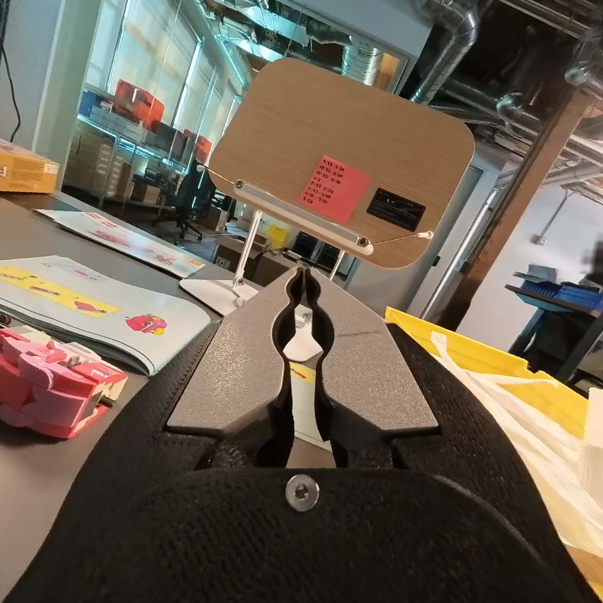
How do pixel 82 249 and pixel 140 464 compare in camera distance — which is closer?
pixel 140 464

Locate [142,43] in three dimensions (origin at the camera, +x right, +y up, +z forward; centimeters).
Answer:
(-209.4, 339.7, 369.7)

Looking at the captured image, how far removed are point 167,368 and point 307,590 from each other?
0.060 m

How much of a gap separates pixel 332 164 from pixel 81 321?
13.78 inches

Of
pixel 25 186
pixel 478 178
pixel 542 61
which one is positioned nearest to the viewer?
pixel 25 186

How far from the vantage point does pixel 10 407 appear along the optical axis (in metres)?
0.147

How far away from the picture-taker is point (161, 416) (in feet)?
0.224

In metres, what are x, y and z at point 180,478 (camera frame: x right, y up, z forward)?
(-0.024, -0.034, 0.057)

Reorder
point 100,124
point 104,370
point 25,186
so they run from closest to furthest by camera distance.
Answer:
point 104,370
point 25,186
point 100,124

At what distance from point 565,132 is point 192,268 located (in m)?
3.263

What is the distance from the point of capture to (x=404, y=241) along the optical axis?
37.7 centimetres

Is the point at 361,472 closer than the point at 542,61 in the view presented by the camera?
Yes

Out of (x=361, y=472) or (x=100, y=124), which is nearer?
(x=361, y=472)

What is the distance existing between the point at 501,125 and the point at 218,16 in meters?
3.638

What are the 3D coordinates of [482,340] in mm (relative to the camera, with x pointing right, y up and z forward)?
(2735, -581, 4267)

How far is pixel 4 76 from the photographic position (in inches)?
97.30

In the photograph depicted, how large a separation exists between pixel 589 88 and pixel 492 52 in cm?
111.4

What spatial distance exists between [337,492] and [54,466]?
0.164 m

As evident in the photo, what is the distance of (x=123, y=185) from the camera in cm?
352.6

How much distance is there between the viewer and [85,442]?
0.524 feet

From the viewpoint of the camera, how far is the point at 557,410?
0.324 meters

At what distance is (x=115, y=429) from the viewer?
6.6 cm

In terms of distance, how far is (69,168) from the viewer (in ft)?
10.208
